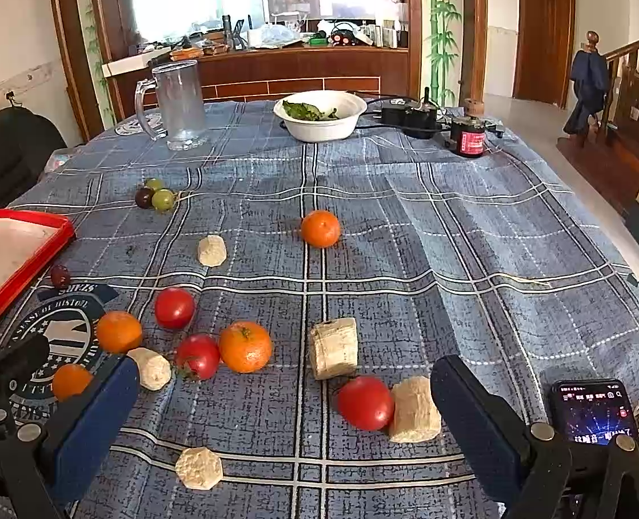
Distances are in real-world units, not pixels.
The estimated distance from the spot at pixel [75, 84] to the spot at pixel [143, 500] is 175.6 centimetres.
The spot at pixel [75, 84] has a depth from the camera of 119.5 centimetres.
From where the picture was taken, the spot at pixel [420, 262] is about 30.1 centimetres away.
